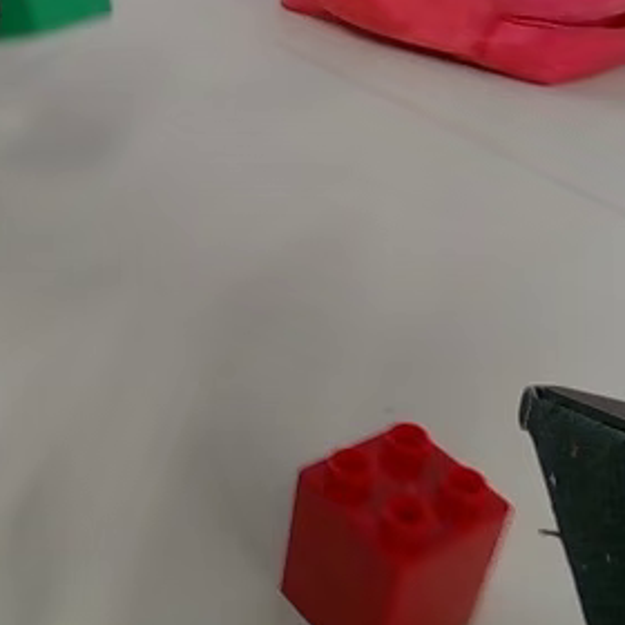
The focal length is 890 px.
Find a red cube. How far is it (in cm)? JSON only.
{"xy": [398, 547], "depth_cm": 16.1}
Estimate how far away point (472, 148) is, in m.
0.408
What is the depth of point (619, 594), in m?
0.082
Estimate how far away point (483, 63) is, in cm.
50.5
